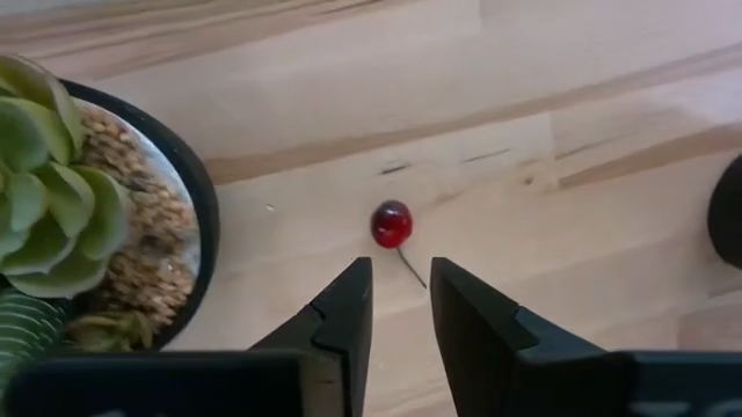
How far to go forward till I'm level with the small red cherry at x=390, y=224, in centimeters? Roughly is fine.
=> 7
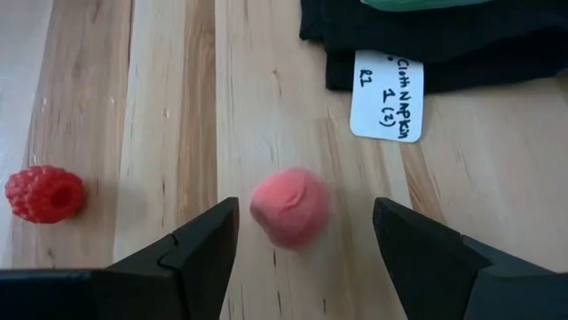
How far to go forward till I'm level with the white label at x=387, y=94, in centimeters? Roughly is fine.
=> 5
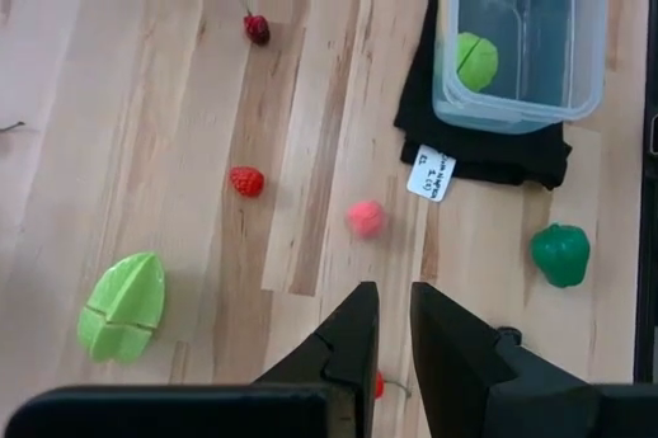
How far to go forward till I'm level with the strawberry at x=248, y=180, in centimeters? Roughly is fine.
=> 22
